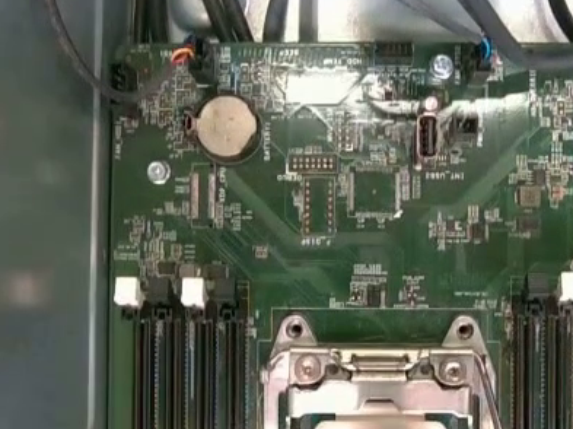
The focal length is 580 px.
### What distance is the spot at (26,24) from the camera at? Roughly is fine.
approximately 16 cm

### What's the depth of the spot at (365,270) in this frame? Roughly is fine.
approximately 19 cm

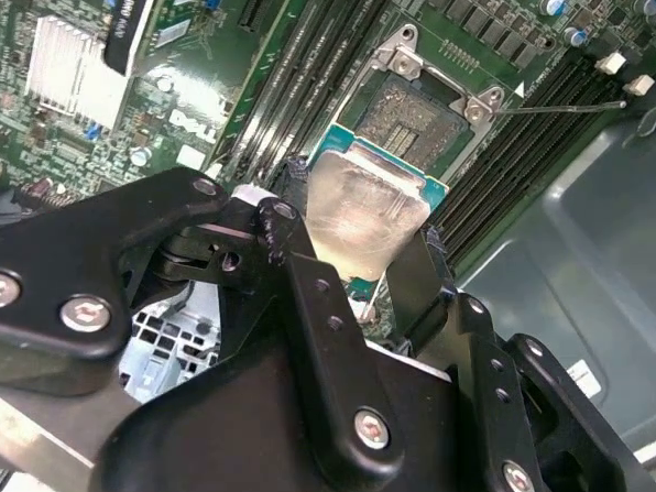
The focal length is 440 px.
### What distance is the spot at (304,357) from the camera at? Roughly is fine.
approximately 7 cm

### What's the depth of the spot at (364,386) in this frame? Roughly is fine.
approximately 7 cm

